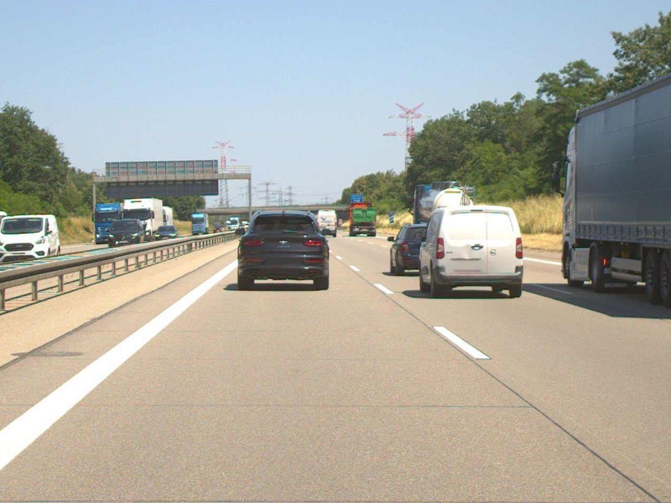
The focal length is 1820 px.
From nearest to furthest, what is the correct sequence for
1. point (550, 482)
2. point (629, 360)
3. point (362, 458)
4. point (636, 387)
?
point (550, 482) < point (362, 458) < point (636, 387) < point (629, 360)

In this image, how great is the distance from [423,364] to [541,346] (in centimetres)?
323

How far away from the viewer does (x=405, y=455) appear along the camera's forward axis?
38.9ft

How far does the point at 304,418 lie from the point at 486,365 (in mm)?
5527

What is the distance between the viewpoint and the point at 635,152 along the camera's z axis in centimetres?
3569

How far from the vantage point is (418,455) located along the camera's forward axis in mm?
11921

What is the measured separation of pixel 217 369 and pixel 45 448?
6.52m

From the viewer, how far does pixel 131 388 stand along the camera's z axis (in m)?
16.4

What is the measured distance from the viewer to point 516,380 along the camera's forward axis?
58.0 feet

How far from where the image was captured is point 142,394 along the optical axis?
15.8 metres

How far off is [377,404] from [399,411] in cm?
59

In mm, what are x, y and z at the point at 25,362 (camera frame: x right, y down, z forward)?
(-3305, 1178, 19375)

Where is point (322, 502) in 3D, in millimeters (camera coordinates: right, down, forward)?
(-73, 1353, 9909)

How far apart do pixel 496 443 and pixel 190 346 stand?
31.6ft

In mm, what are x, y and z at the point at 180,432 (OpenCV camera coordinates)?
(-1107, 1285, 13024)

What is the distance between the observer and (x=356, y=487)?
34.4ft

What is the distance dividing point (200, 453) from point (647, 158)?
23.6 metres

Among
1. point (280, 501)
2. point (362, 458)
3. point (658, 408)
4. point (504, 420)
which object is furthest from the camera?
point (658, 408)

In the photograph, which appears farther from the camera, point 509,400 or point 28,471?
point 509,400

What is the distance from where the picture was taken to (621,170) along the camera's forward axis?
121 feet

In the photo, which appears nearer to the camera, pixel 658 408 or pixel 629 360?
pixel 658 408

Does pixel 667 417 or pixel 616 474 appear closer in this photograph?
pixel 616 474

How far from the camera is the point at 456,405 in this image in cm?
1512
